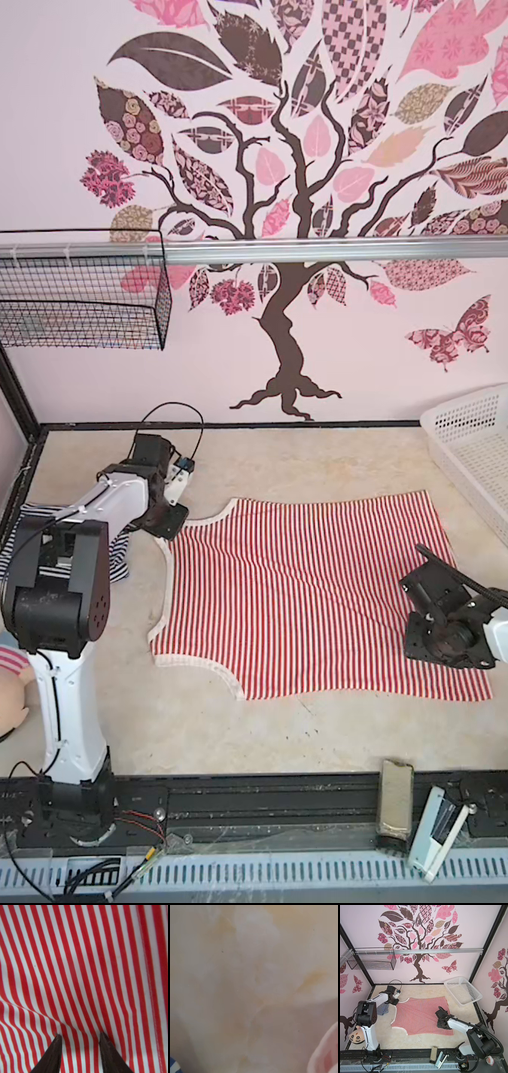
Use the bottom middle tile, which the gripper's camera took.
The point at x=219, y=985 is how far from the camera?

It's about 13.6 centimetres away.

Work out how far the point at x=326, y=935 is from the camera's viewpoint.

About 10.3 centimetres from the camera.

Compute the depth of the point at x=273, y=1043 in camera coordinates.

Roughly 12.5 centimetres.

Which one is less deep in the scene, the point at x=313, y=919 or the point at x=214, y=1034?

The point at x=313, y=919 is the nearer one.

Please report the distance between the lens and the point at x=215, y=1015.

Maybe 14.0 centimetres.

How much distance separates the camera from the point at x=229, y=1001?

The camera is 13.4 centimetres from the point at x=229, y=1001.

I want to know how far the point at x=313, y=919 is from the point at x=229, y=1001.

roughly 6.7 centimetres

